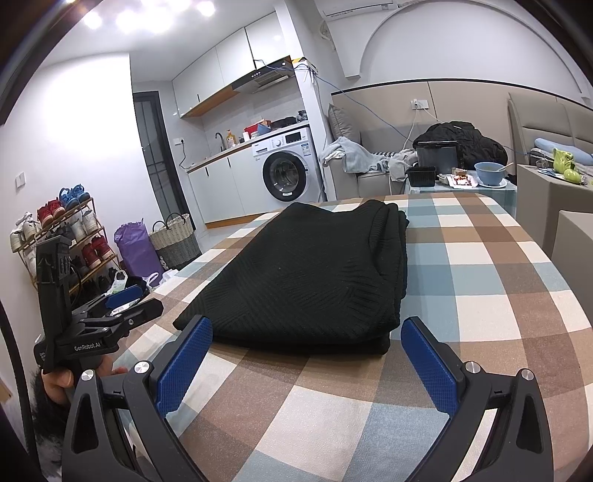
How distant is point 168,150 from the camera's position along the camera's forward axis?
2.189 metres

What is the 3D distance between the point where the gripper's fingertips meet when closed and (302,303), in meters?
0.092

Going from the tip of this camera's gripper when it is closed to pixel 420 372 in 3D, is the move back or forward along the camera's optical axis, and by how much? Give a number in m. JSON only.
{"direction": "back", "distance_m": 0.048}

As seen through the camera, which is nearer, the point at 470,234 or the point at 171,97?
the point at 470,234

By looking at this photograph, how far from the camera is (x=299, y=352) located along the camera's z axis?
19.3 centimetres

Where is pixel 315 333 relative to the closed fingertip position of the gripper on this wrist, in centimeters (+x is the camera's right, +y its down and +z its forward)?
(0.6, 2.6, 5.1)

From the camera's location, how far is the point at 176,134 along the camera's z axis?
223.1cm

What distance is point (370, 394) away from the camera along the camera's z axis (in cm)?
13.7

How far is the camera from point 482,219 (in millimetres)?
346

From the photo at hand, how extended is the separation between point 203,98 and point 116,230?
188.9 cm

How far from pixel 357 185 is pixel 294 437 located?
5.603 feet

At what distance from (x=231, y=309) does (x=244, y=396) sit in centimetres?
10.6

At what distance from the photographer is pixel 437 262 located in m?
0.261

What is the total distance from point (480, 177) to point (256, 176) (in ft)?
6.468

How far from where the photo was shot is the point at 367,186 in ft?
5.244

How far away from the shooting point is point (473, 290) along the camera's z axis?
0.638 ft

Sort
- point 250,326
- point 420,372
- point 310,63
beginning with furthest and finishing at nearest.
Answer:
point 310,63, point 250,326, point 420,372

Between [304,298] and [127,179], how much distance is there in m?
1.922

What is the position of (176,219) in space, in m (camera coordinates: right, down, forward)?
(-0.917, -0.261, 1.402)

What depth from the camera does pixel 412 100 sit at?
1722 mm

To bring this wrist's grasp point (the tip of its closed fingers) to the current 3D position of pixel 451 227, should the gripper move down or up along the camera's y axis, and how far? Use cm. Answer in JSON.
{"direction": "up", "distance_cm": 8.9}

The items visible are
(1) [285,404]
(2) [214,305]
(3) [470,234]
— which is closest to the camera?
(1) [285,404]

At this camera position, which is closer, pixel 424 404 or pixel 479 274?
pixel 424 404

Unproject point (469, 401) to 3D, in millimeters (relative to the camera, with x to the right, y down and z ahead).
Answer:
(50, 44, 45)

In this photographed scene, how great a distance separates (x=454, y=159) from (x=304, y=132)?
4.246 ft

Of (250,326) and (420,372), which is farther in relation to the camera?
(250,326)

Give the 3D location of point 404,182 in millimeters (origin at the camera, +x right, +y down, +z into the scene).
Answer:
(687, -520, 1435)
